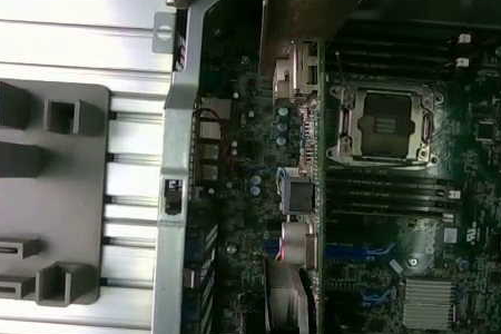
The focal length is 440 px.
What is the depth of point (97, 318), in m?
0.419
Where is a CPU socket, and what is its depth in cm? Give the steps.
Position in the image: (386, 120)
Opposite edges: (339, 122), (432, 126)
Span in pixels = sqrt((432 - 339)**2 + (126 - 122)**2) = 93 px
Physical span ~ 8.4 cm
Distance = focal length * physical span / span in pixels = 440 * 8.4 / 93 = 39.7 cm
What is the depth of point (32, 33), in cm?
41.2
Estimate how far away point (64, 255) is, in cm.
41.2
